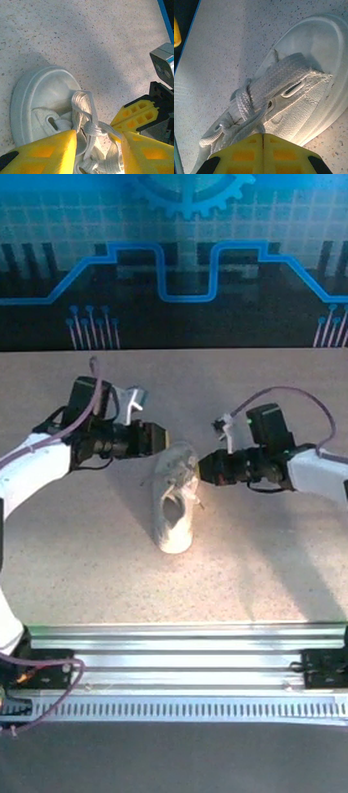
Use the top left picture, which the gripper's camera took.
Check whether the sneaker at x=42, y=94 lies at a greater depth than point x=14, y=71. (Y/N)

N

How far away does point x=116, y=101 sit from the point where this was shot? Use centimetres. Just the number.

30.6

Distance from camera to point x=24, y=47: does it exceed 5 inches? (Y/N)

Y

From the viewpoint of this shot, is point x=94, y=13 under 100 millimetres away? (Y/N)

N

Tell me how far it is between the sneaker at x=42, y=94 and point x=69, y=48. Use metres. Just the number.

0.122

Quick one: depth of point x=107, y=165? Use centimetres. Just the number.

15.7

